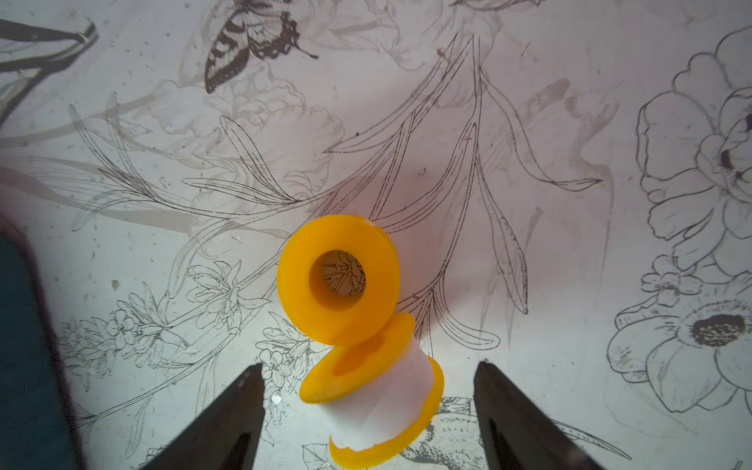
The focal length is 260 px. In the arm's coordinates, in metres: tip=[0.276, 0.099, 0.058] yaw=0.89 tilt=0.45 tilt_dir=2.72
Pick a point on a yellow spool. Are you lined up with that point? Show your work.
Yellow spool: pixel (338, 320)
Going straight down, the gripper lands at: (371, 381)
Offset right in the picture ≈ -0.020 m
Offset up in the picture ≈ 0.010 m
Picture right, in the arm's axes = (cos(yaw), sin(yaw)) = (cos(0.89), sin(0.89)) = (0.629, 0.777)
Picture up, in the arm's axes = (-sin(yaw), cos(yaw)) = (-0.777, 0.629)
Move = offset right × picture right + offset up × picture up = -0.020 × (0.629, 0.777) + 0.010 × (-0.777, 0.629) = (-0.020, -0.009) m
Goal = tip + move = (0.276, 0.099) + (-0.020, -0.009) = (0.256, 0.090) m
Length of the move = √((-0.020)² + (-0.009)²) = 0.022 m
Lined up (within 0.02 m)? 0.022 ≥ 0.02, so no
